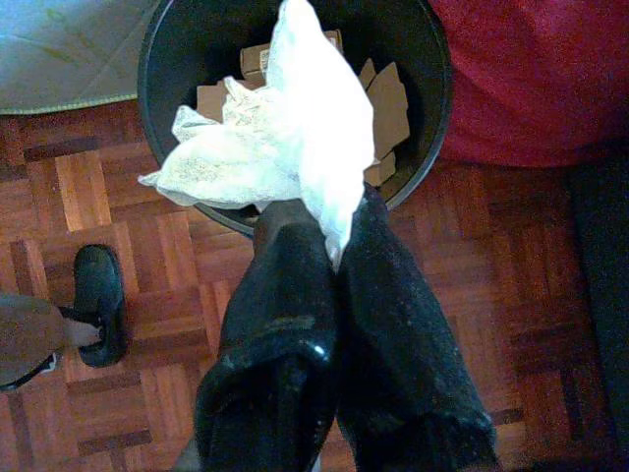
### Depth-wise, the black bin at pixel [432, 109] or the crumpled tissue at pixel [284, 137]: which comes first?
The crumpled tissue.

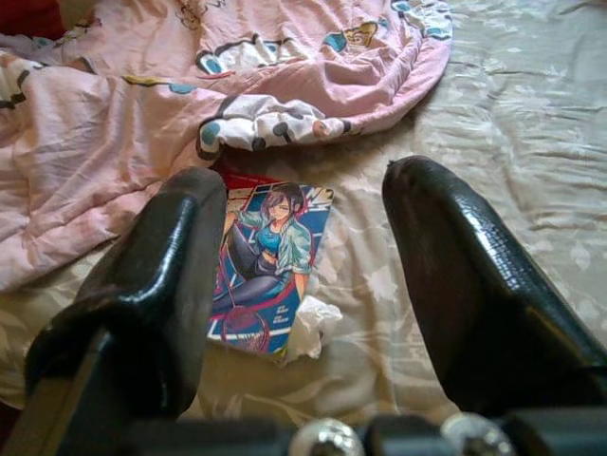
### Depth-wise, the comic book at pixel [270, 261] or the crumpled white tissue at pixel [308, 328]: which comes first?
The crumpled white tissue.

